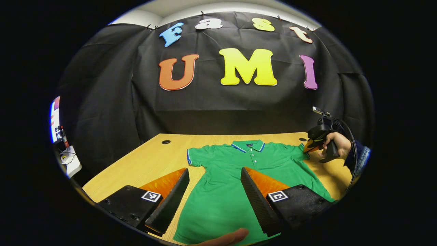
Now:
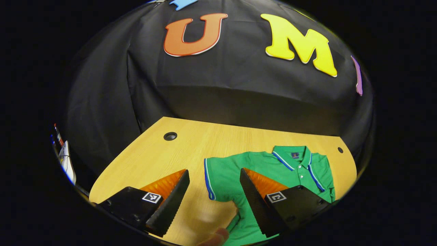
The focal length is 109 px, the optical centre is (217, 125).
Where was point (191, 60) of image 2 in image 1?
[176, 92]
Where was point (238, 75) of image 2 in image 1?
[205, 101]
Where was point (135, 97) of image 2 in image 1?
[138, 118]
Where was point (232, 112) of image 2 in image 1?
[205, 125]
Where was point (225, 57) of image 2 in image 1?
[197, 90]
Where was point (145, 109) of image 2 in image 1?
[145, 130]
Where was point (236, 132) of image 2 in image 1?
[208, 137]
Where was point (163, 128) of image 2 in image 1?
[159, 140]
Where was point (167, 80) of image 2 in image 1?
[162, 107]
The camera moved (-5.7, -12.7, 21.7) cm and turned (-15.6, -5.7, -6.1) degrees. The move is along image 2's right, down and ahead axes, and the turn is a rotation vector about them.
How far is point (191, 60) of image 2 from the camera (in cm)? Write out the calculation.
In image 1: (176, 92)
Lens distortion: too large to triangulate
Depth by eye ~ 34.3 cm
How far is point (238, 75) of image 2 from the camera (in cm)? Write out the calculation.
In image 1: (205, 101)
Lens distortion: too large to triangulate
Depth by eye ~ 34.2 cm
